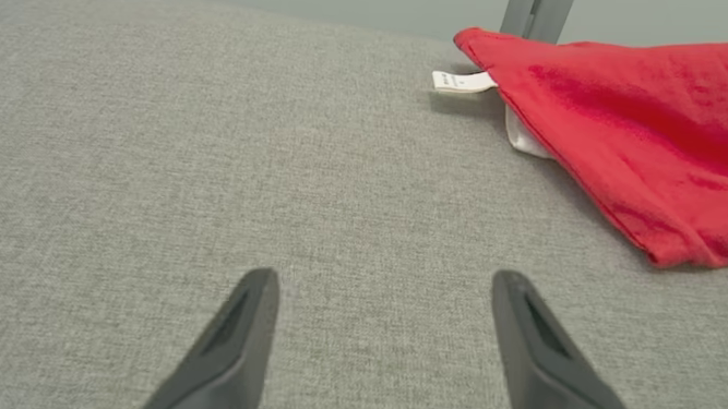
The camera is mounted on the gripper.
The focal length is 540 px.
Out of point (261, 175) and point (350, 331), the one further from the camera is point (261, 175).
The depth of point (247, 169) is 0.228 m.
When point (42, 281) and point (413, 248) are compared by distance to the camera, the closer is point (42, 281).
